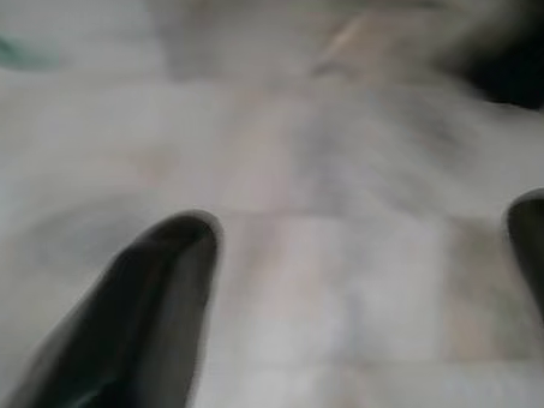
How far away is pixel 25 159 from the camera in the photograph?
0.859 meters

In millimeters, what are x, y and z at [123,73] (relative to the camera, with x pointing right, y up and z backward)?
(-283, 249, -940)

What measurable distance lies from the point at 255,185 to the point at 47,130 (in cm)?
38.3

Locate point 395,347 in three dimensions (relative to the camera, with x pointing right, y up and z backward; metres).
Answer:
(0.229, -0.265, -0.877)

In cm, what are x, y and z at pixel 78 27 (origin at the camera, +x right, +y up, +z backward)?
(-37.3, 34.2, -95.5)

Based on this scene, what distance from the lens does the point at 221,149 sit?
92.8cm

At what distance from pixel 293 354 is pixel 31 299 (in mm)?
452

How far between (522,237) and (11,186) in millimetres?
902

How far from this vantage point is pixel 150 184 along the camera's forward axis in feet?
2.877

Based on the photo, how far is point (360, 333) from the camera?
0.870 metres

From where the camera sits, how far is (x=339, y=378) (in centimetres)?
83.5

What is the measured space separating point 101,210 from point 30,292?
0.584 feet

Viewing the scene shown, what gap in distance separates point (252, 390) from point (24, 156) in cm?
56.4

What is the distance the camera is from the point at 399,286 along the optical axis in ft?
3.032

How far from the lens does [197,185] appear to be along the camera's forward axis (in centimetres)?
89.1

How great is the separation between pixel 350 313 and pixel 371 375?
0.114 m

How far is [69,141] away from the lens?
0.878m

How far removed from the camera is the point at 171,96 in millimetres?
944
